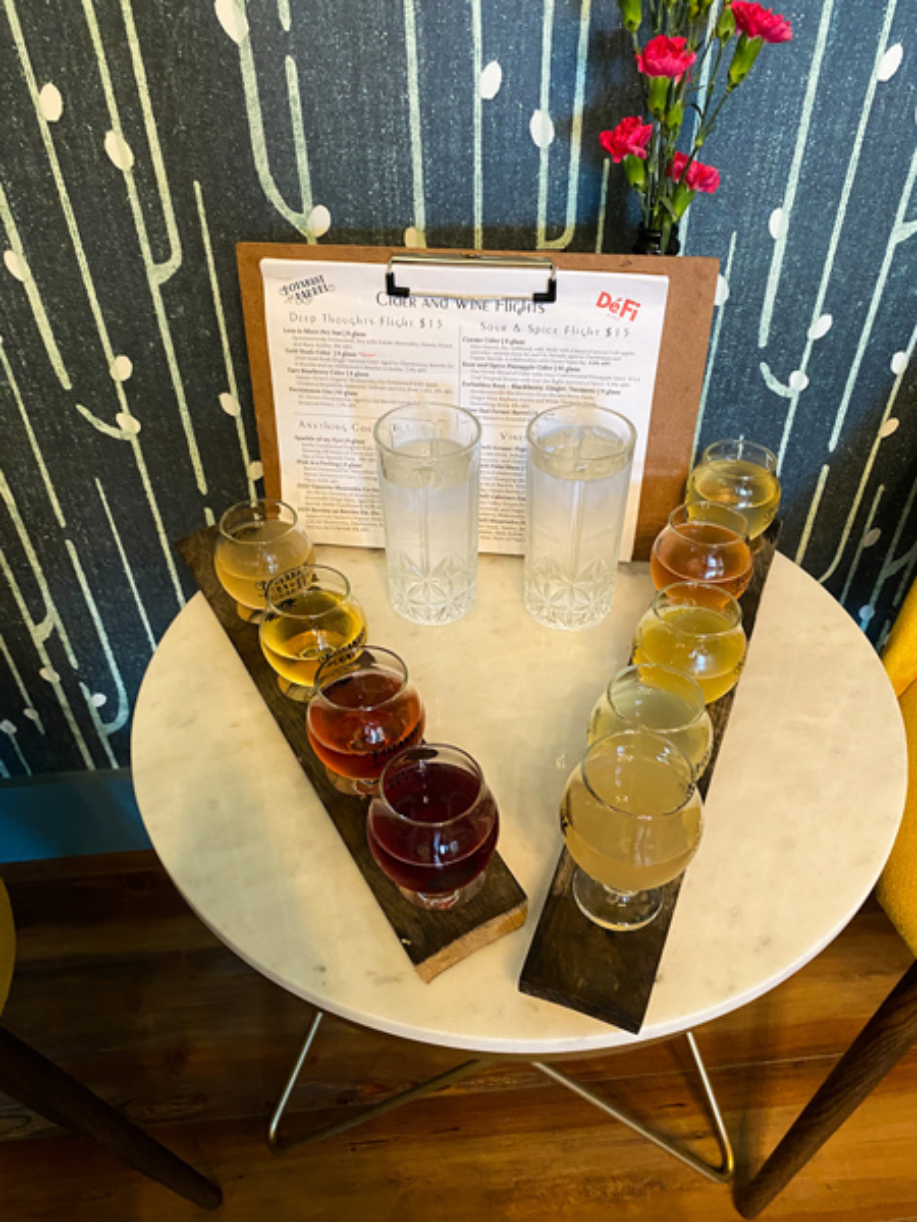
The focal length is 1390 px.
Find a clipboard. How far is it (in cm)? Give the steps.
Location: (522, 267)
Edges: (241, 288), (702, 373)
Apparent size = sqrt((702 - 241)^2 + (373 - 288)^2) = 469 px
Actual size ≈ 29.6 cm
Depth = focal length * actual size / apparent size = 1390 * 29.6 / 469 = 87.7 cm
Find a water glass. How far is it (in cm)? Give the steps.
Location: (575, 512)
Edges: (565, 628), (583, 404)
Apparent size = sqrt((583 - 565)^2 + (628 - 404)^2) = 225 px
Actual size ≈ 14.5 cm
Depth = focal length * actual size / apparent size = 1390 * 14.5 / 225 = 89.6 cm
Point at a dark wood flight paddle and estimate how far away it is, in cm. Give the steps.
Location: (598, 950)
Edges: (573, 1007), (777, 522)
Apparent size = sqrt((777 - 573)^2 + (1007 - 522)^2) = 526 px
Actual size ≈ 27.2 cm
Depth = focal length * actual size / apparent size = 1390 * 27.2 / 526 = 71.9 cm
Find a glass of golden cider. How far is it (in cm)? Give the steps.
Location: (630, 825)
Edges: (614, 927), (642, 730)
Apparent size = sqrt((642 - 614)^2 + (927 - 730)^2) = 199 px
Actual size ≈ 10.5 cm
Depth = focal length * actual size / apparent size = 1390 * 10.5 / 199 = 73.3 cm
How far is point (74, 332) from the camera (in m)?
0.999
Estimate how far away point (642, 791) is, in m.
0.752
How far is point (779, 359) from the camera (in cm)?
100.9
